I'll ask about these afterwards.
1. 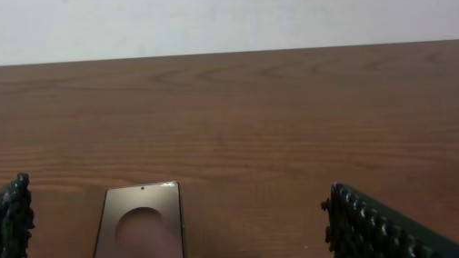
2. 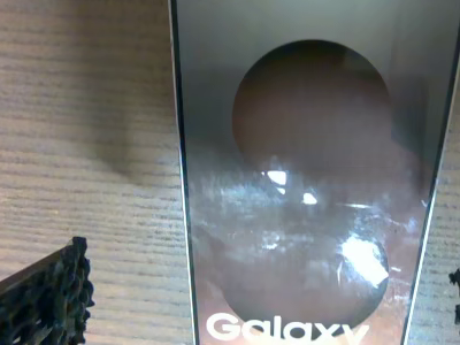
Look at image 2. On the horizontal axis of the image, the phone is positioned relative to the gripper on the right.
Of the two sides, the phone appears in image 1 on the left.
